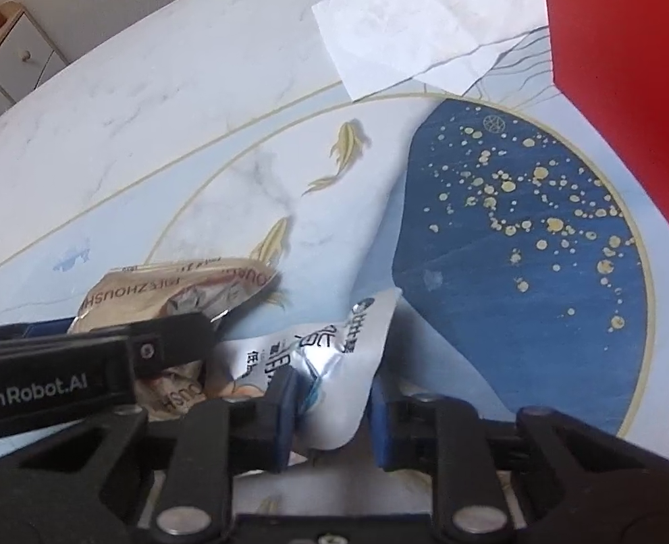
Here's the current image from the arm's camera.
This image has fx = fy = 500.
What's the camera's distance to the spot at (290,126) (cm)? about 28.8 centimeters
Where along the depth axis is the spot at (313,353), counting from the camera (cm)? about 14.6 centimeters
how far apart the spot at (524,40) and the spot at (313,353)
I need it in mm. about 229 millimeters
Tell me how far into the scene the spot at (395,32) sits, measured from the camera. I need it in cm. about 30.0 centimeters
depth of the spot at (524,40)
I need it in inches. about 10.2 inches
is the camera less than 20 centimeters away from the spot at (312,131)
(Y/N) N
